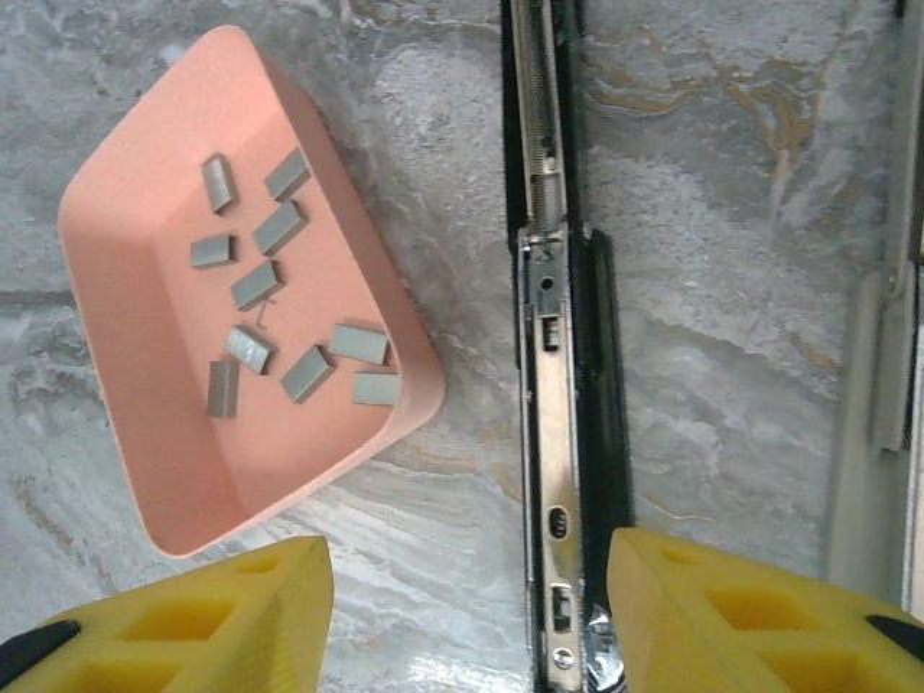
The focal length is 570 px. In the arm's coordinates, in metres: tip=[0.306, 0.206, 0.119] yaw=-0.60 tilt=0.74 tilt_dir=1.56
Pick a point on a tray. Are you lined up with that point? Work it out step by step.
Tray: pixel (159, 491)
Where the gripper would land if lowered vertically: (589, 505)
Offset right in the image: about -0.170 m
Offset up in the image: about 0.000 m
Image right, in the arm's axes = (cos(yaw), sin(yaw)) = (cos(-0.60), sin(-0.60)) = (0.825, -0.565)
Image up, in the arm's axes = (-sin(yaw), cos(yaw)) = (0.565, 0.825)
Move = offset right * image right + offset up * image up = -0.170 * (0.825, -0.565) + 0.000 * (0.565, 0.825) = (-0.140, 0.096) m
Target = tip + move = (0.306, 0.206) + (-0.140, 0.096) = (0.166, 0.302) m
Length of the move = sqrt((-0.140)^2 + 0.096^2) = 0.170 m
Lined up (within 0.02 m)? 0.170 >= 0.02, so no
